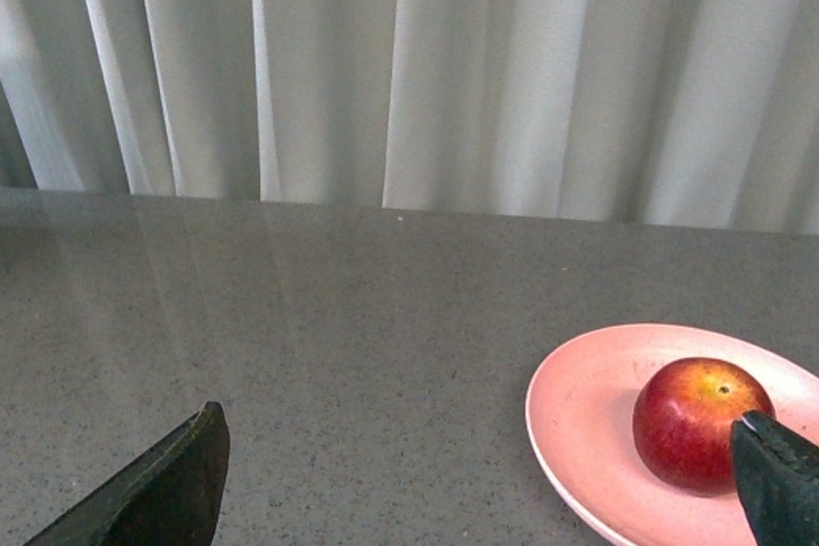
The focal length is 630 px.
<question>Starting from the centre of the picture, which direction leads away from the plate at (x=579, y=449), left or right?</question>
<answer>Left</answer>
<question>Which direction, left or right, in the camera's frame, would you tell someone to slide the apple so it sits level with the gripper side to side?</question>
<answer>Left</answer>
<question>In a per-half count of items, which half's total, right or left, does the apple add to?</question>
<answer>Right</answer>
